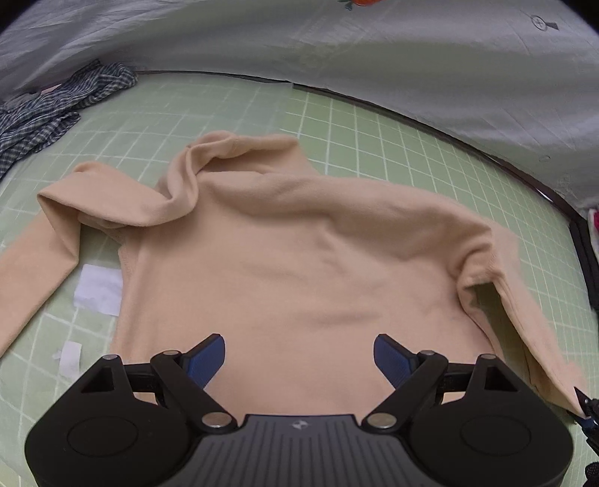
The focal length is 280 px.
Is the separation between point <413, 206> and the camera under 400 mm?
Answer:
yes
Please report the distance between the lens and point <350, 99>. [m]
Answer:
about 0.399 m
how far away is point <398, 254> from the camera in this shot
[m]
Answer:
about 0.234 m
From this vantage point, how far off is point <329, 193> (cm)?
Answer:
about 21.6 cm
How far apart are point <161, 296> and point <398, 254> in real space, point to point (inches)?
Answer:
about 7.8 in
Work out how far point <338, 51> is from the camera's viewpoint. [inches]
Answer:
about 12.2 in
